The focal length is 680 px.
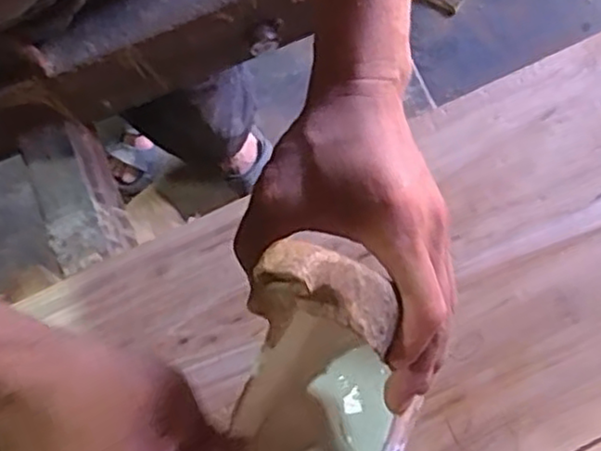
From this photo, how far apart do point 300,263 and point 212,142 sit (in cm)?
63.6

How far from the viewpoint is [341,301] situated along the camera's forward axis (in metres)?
0.293

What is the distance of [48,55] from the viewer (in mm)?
557

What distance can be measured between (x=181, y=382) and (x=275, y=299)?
87 mm

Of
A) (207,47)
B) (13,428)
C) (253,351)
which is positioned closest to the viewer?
(13,428)

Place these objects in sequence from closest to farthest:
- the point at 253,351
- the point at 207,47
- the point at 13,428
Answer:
the point at 13,428 < the point at 253,351 < the point at 207,47

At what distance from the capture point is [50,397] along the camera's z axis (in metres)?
0.328

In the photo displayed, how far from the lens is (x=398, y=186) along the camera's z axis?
0.321 meters

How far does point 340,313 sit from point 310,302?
14 millimetres

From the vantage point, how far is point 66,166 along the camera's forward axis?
645 millimetres

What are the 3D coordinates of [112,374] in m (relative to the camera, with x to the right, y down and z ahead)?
(-0.086, 0.067, 0.343)

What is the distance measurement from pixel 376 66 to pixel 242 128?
2.056ft

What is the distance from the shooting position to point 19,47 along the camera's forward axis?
1.747 feet

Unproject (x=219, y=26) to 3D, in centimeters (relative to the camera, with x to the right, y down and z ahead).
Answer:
(-6.9, -17.6, 58.7)

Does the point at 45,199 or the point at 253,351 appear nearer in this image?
the point at 253,351

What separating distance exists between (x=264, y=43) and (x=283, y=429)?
13.30 inches

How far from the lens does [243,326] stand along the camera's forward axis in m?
0.551

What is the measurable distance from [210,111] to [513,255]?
1.365ft

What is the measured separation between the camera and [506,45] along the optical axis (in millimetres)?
1308

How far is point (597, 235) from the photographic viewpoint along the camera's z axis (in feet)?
1.739

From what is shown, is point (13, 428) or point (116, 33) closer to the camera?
point (13, 428)

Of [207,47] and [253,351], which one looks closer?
[253,351]

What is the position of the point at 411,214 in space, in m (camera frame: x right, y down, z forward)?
(0.053, -0.006, 0.315)
